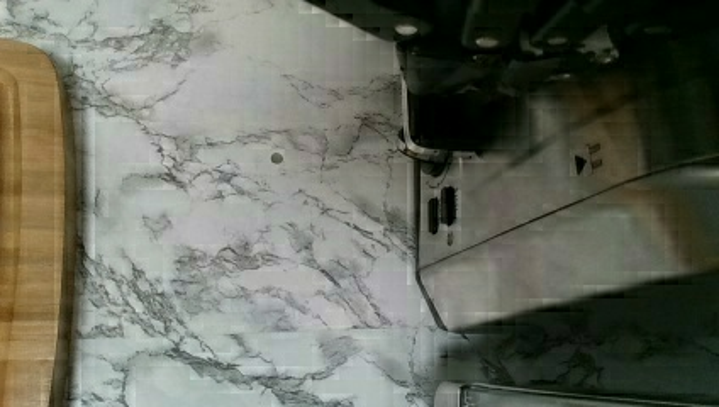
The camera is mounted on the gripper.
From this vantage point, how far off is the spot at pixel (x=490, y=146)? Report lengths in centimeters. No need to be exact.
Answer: Roughly 19 cm from the viewpoint.
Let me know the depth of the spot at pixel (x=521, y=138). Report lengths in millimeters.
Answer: About 165 mm.
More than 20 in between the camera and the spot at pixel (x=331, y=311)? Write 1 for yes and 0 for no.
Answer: 0
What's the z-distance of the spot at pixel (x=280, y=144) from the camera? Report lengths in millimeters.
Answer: Estimated at 271 mm.
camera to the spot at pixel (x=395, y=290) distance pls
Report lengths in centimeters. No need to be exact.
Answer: 26 cm.
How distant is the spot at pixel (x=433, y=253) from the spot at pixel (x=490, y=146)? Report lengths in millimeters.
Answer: About 61 mm, straight-line.
